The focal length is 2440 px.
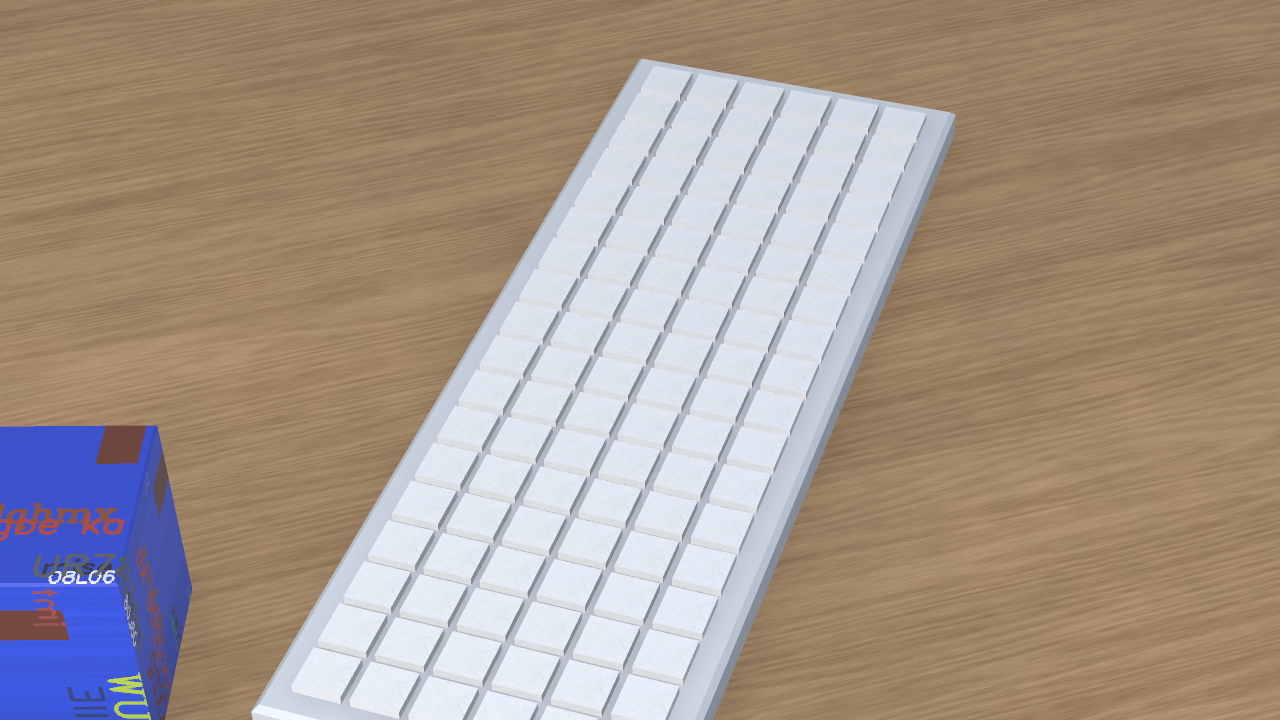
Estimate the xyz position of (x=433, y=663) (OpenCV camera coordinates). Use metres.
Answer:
(-0.063, 0.092, 0.742)

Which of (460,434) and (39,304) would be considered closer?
(460,434)

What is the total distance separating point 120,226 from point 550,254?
172 mm

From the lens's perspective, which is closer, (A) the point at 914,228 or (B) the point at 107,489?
(B) the point at 107,489

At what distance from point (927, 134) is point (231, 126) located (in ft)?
0.907

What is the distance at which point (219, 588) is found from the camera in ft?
2.581

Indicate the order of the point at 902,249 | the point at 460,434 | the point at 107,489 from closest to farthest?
the point at 107,489
the point at 460,434
the point at 902,249

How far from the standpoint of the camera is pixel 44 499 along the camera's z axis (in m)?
0.714

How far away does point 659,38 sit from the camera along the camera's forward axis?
1.016 m

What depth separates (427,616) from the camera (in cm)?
75.2

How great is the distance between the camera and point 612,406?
2.696 ft

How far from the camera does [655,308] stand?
859 millimetres

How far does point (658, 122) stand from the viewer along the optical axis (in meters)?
0.943

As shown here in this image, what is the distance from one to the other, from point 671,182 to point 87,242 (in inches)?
8.73

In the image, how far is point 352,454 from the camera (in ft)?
2.730

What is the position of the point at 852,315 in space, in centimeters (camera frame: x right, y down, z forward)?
(7.5, -1.6, 85.8)

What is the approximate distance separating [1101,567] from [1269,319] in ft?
0.468

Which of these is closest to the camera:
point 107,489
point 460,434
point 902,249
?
point 107,489

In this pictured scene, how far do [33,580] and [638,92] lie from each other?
363 millimetres

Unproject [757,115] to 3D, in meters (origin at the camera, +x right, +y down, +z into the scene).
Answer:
(0.045, -0.094, 0.944)

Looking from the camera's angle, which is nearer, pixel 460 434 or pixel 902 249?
pixel 460 434

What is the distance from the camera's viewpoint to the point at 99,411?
2.795ft

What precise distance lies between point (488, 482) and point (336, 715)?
0.340ft
